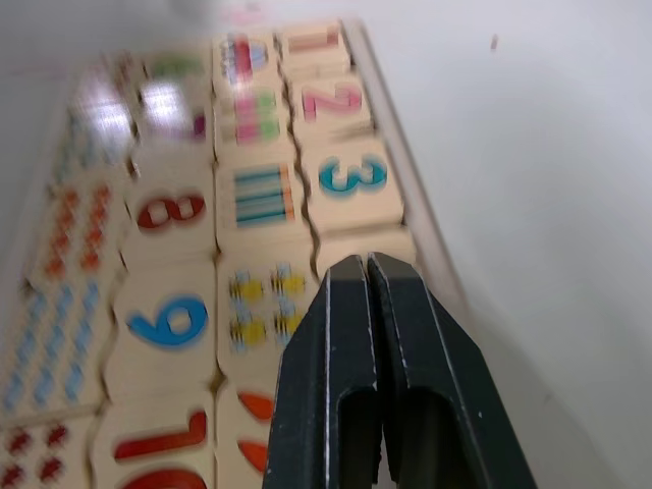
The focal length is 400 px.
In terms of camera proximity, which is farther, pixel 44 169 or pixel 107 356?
pixel 44 169

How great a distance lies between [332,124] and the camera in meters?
0.138

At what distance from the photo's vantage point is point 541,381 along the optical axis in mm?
95

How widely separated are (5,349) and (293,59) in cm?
13.7

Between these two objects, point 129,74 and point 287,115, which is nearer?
point 287,115

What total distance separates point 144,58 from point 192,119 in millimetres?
52

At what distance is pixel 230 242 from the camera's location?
0.115m

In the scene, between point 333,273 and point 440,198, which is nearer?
point 333,273

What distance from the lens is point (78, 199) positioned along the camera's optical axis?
0.129m

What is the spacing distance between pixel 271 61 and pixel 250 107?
28 millimetres

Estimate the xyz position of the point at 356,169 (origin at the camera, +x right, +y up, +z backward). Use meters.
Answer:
(0.010, 0.023, -0.127)

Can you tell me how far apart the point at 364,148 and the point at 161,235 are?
70mm

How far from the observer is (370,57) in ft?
0.527

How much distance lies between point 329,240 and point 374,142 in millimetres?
41

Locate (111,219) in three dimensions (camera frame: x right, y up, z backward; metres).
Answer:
(-0.067, 0.007, -0.124)

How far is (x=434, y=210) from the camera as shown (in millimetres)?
120

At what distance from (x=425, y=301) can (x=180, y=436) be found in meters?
0.063

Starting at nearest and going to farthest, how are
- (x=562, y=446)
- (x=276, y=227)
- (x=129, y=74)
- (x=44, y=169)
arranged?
(x=562, y=446)
(x=276, y=227)
(x=44, y=169)
(x=129, y=74)

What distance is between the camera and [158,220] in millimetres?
122

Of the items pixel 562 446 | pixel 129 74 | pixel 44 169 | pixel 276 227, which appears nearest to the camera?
pixel 562 446

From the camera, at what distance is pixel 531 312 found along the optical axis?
0.104 m

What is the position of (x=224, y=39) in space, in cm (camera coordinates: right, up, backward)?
(-4.5, 8.9, -17.2)

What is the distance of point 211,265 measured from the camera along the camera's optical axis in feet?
0.367
